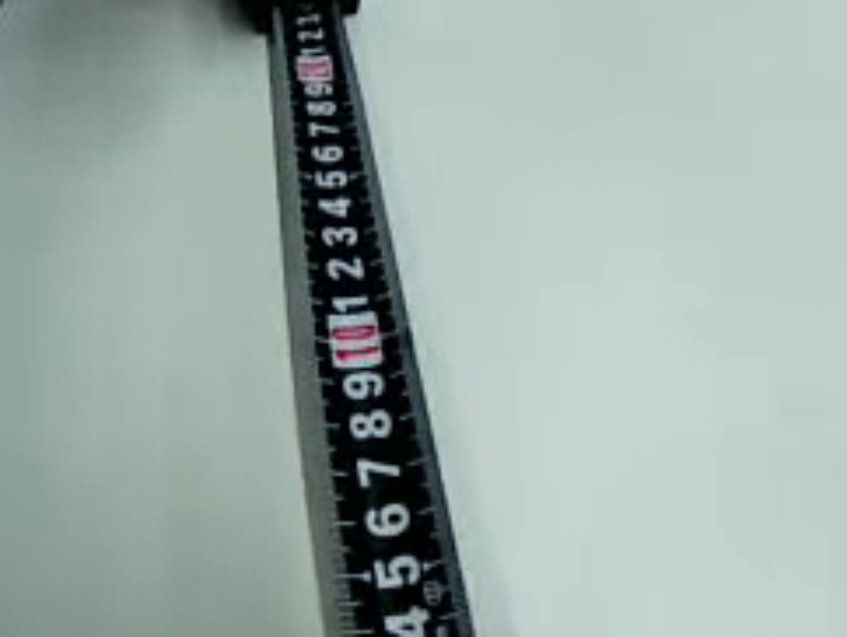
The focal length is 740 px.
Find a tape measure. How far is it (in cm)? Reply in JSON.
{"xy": [397, 621], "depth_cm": 12.6}
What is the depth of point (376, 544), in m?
0.134
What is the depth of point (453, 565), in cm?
13.2
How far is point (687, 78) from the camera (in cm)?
21.3
